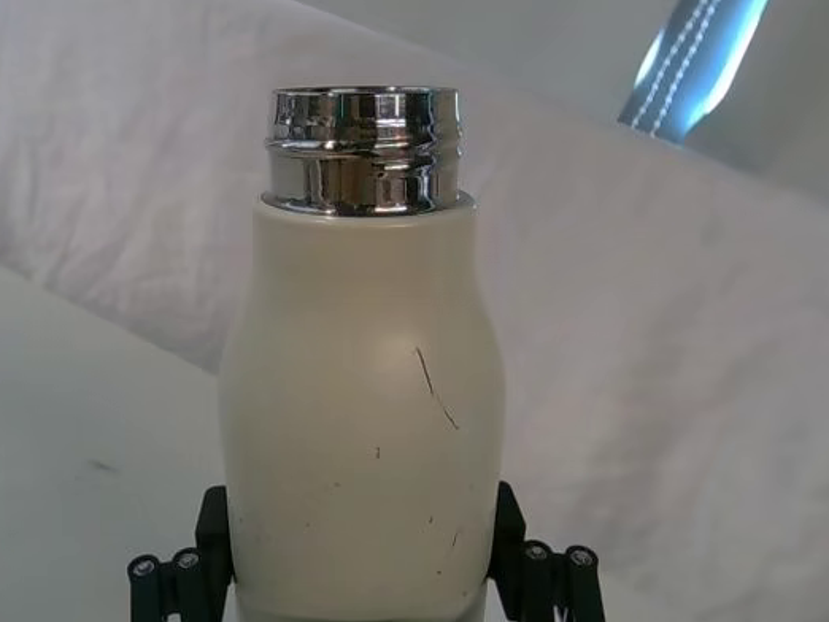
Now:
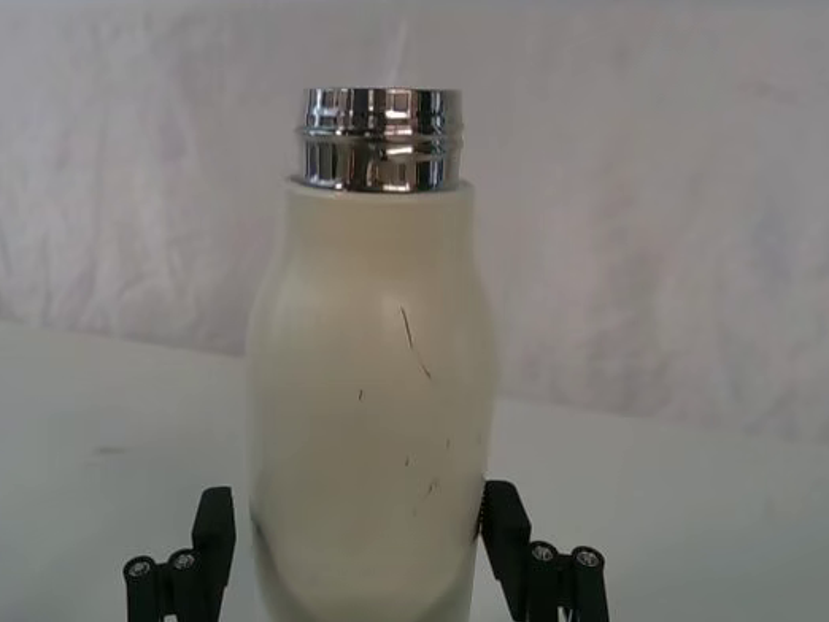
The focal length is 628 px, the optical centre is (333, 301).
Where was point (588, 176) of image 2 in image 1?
[640, 330]
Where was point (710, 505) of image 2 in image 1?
out of view
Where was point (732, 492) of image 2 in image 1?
out of view
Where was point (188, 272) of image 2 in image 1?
[216, 283]
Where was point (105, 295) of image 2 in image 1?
[123, 276]
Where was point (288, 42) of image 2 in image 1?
hidden
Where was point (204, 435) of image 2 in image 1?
[200, 476]
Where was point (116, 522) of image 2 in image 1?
[101, 562]
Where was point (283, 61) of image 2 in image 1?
hidden
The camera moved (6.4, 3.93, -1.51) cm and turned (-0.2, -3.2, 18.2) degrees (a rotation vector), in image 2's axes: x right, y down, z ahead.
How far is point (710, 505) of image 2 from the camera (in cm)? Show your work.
Same point in image 1: out of view, so can't triangulate
Depth by eye: about 37.1 cm
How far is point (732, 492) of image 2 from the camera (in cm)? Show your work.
Same point in image 1: out of view, so can't triangulate
Depth by eye: about 38.5 cm
